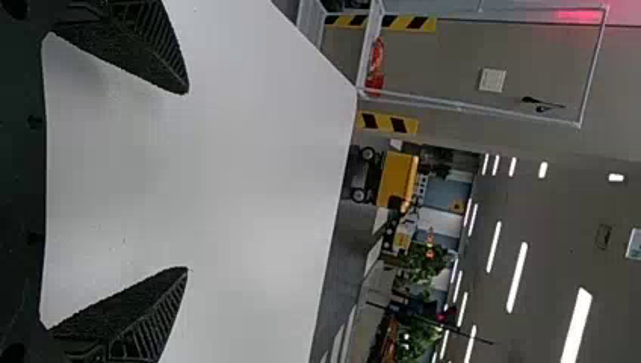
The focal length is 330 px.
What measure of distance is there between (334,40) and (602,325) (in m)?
3.546

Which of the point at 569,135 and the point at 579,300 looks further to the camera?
the point at 579,300

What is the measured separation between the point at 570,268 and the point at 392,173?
2.420 m

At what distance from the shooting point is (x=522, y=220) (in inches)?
246.63

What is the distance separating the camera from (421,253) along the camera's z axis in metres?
9.326

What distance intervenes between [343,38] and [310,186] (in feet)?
6.425

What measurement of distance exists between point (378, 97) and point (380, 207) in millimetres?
4986

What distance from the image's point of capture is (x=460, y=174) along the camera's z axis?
1154.6 cm

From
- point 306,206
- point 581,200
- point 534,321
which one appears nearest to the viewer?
point 306,206

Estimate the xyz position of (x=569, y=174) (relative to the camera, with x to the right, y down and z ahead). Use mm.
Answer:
(3500, -77, 4566)

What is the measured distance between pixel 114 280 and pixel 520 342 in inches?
245.86

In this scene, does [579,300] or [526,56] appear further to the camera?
[579,300]

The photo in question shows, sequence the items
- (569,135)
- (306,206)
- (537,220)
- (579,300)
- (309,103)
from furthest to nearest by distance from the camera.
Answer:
(537,220) > (579,300) > (569,135) > (306,206) > (309,103)

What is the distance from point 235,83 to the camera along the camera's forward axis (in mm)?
265

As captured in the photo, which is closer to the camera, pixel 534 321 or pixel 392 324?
pixel 534 321

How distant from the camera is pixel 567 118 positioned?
175.8 cm

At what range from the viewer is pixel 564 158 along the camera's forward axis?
1.967 m

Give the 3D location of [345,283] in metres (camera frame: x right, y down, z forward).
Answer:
(0.380, 1.589, 5.027)

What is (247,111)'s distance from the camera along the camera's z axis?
0.947ft

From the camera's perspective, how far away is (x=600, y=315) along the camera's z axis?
3.101m

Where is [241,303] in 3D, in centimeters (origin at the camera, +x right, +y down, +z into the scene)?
(-8.4, 13.0, 34.6)

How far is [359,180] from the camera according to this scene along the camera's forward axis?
444.1 cm

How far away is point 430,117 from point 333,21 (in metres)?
0.915
